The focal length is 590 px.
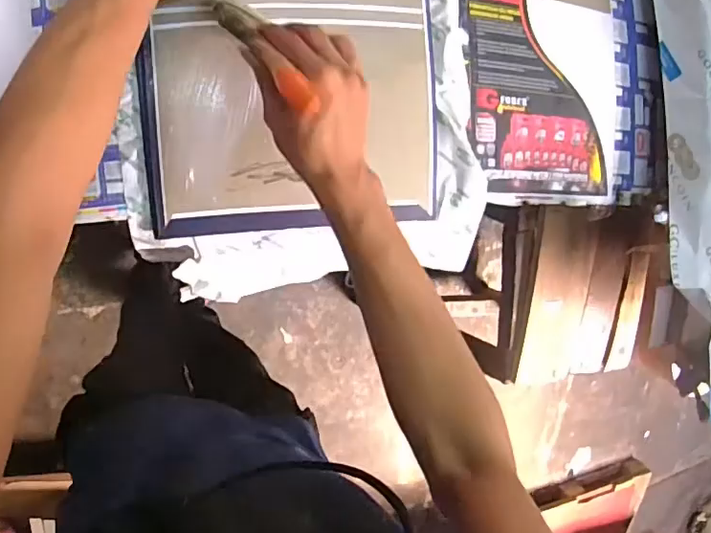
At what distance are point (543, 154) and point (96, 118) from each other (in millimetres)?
548

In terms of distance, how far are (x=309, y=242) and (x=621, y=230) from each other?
2.074 ft

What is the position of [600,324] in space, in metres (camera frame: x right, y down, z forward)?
(0.458, 0.093, 1.010)

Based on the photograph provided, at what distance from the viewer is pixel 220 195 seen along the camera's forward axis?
0.562m

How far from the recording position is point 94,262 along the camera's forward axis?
4.252ft

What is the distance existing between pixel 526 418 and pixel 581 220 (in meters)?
1.113

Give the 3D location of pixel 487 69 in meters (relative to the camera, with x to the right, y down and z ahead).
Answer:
(0.163, -0.227, 0.649)

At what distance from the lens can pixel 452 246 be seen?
71.3 centimetres

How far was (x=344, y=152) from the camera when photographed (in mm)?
427

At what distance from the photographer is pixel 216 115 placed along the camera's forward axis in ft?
1.769

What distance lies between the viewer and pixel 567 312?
0.973 metres

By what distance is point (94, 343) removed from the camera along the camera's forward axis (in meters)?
1.371

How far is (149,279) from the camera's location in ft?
3.772

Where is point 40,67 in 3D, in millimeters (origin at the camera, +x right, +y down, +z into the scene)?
(-156, -108, 260)

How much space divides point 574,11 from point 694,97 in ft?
0.635

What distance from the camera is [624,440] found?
2.121 metres

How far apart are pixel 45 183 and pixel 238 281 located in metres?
0.387
